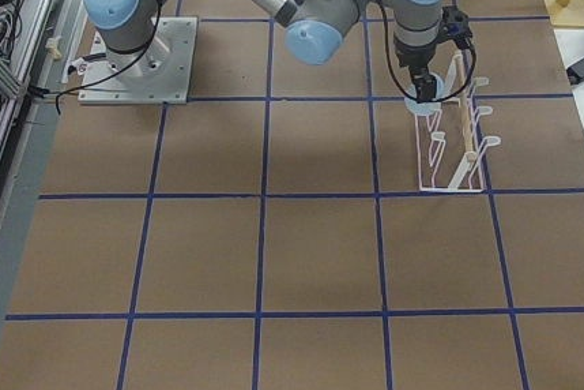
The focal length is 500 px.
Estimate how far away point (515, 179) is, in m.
1.072
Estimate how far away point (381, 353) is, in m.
0.907
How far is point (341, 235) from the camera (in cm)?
101.6
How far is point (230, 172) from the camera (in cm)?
108.7
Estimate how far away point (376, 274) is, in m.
0.978
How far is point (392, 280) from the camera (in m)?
0.973
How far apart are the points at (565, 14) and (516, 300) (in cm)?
82.5
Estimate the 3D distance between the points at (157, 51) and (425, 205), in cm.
69.4
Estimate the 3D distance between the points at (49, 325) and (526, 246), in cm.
92.5
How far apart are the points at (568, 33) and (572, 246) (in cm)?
63.0
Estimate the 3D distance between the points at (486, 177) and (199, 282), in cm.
62.6
